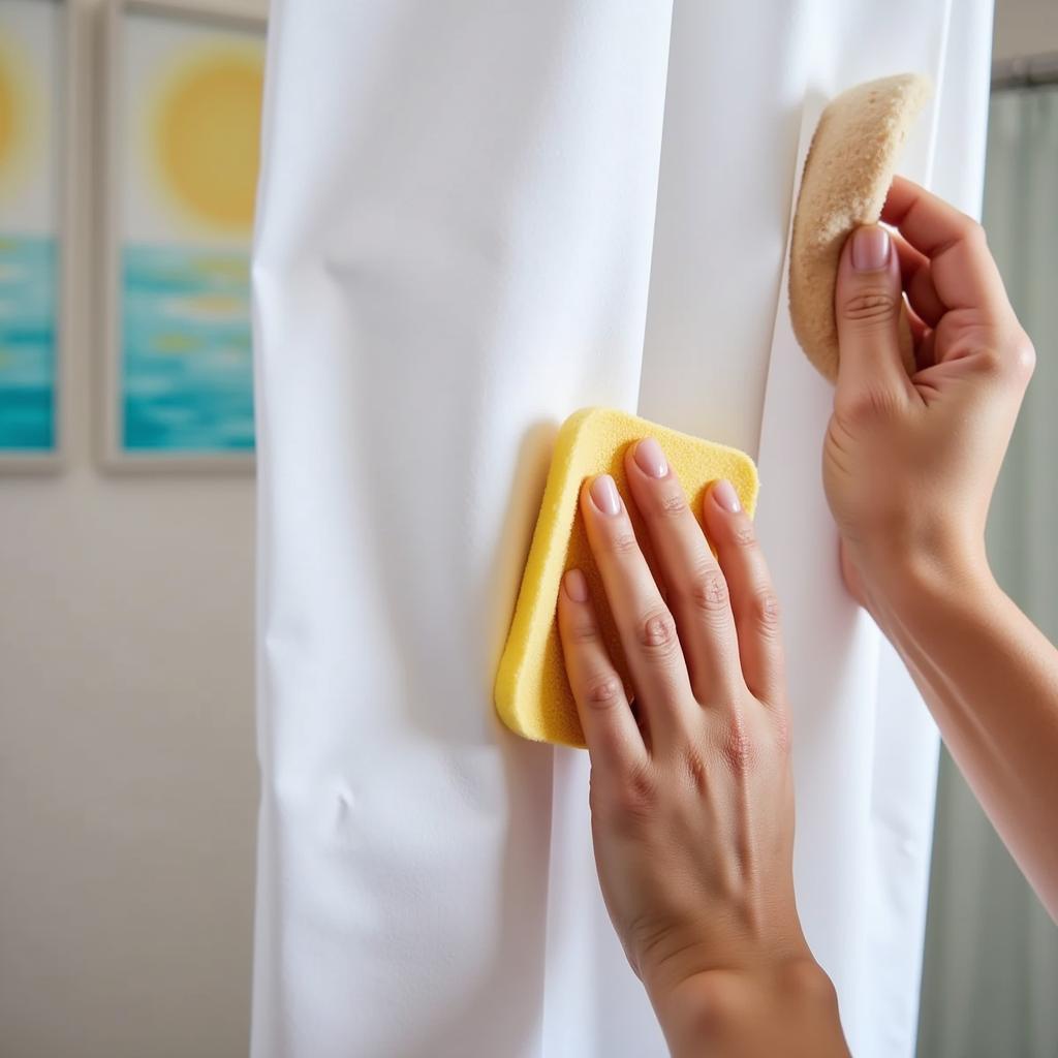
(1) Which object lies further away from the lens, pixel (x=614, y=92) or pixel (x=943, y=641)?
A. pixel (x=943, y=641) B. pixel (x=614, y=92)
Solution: A.
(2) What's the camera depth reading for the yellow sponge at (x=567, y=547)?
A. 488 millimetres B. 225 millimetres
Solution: A.
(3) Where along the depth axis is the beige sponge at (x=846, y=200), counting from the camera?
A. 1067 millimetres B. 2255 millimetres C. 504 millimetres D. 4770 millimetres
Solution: C.
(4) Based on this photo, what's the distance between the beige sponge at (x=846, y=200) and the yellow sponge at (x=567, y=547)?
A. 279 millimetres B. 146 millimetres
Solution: B.
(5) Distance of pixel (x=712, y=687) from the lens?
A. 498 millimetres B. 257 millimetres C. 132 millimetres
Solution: A.
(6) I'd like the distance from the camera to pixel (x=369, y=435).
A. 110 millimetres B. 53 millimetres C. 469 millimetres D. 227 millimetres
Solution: C.
